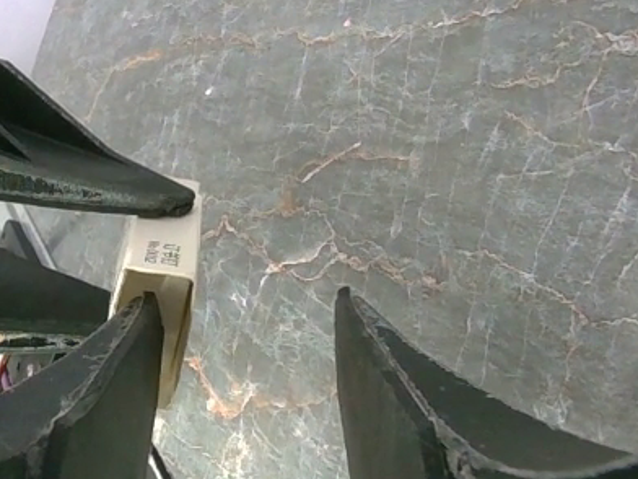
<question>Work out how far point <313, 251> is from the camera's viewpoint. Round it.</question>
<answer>Approx. 27cm</answer>
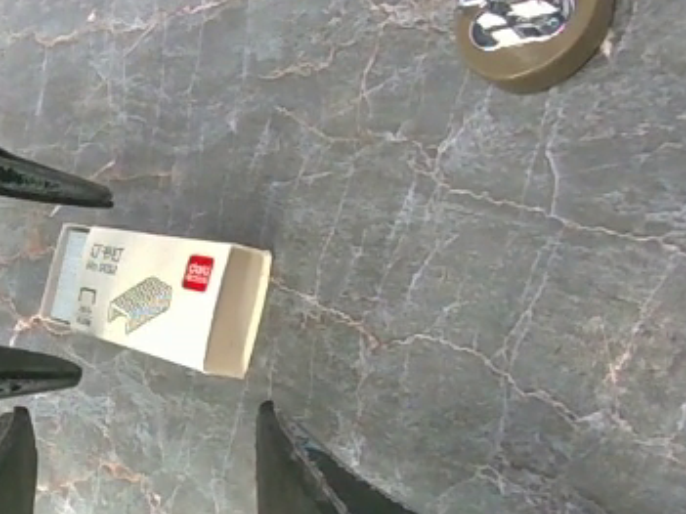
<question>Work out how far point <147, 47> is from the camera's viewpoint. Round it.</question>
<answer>Approx. 25cm</answer>
